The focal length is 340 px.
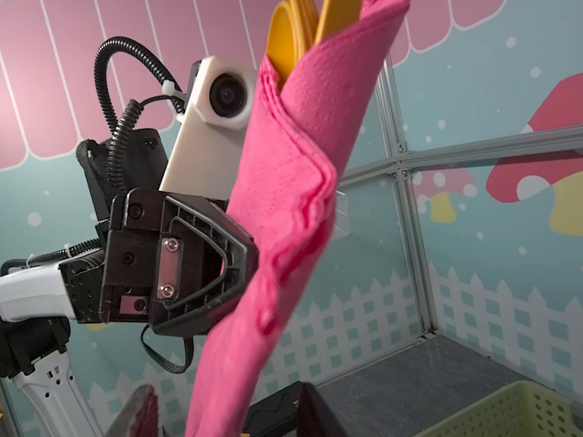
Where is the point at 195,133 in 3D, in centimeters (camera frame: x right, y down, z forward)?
(-5.5, -4.5, 18.1)

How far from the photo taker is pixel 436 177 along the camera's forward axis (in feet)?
2.835

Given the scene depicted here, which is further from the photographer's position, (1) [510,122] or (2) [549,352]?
(2) [549,352]

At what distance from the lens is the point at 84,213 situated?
25.66 inches

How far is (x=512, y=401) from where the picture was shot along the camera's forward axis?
59.1cm

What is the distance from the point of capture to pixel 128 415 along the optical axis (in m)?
0.074

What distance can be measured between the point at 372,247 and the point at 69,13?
2.858 feet

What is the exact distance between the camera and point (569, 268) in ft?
2.191

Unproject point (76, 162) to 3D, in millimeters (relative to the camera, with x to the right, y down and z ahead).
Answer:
(-461, -113, 641)

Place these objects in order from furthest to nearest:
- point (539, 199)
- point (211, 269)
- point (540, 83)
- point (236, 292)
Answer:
1. point (539, 199)
2. point (540, 83)
3. point (211, 269)
4. point (236, 292)

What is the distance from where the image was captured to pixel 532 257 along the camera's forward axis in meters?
0.718

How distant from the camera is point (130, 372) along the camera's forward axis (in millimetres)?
703

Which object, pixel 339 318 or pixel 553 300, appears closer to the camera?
pixel 553 300

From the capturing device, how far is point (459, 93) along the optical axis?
755mm

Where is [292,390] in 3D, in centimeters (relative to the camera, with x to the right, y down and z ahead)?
(-0.5, 35.5, 75.7)

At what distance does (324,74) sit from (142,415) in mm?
93

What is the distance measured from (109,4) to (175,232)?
0.743 metres

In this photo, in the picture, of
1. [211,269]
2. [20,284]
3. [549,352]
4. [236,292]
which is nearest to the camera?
[236,292]

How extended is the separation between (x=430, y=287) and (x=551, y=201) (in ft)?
1.222

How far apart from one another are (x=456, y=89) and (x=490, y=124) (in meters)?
0.098

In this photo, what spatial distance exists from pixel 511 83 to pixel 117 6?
0.775 metres

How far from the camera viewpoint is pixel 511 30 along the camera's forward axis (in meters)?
0.644
